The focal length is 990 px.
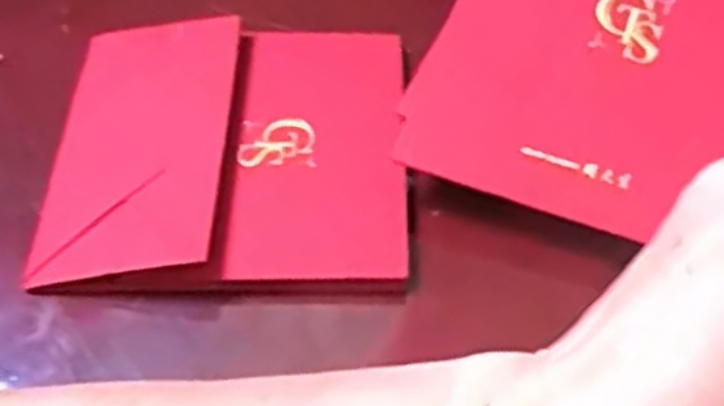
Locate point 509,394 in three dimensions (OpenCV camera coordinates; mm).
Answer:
(32, 41, 210)

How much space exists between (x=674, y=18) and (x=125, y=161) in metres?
0.225

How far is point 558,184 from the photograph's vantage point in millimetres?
376

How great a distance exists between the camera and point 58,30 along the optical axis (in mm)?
455

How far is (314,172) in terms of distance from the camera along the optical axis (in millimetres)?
397

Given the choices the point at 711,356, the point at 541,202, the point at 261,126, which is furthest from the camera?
the point at 261,126

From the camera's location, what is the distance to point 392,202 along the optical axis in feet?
1.252

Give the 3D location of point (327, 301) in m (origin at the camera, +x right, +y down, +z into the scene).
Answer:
(-0.013, 0.037, 0.367)

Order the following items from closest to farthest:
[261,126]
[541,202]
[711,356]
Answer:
[711,356]
[541,202]
[261,126]

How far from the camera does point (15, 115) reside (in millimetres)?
428

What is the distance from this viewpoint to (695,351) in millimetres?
177

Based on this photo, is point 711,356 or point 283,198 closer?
point 711,356

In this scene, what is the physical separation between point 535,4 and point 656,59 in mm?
53

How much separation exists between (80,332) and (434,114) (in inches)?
6.15

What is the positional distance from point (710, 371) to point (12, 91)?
345 millimetres

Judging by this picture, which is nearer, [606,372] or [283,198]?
[606,372]

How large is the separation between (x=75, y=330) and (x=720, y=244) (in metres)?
0.250

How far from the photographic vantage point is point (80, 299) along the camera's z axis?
364 mm

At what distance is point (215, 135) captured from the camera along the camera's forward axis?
0.400m

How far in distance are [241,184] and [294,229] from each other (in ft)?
0.113

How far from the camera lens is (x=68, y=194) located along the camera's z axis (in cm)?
39.1

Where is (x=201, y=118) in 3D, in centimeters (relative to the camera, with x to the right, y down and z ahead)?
(-6.4, -3.4, 40.1)

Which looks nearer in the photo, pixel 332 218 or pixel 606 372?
pixel 606 372
